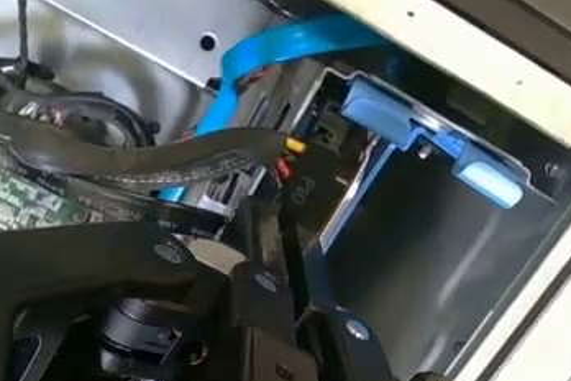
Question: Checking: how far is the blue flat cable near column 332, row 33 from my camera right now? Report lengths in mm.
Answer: 146

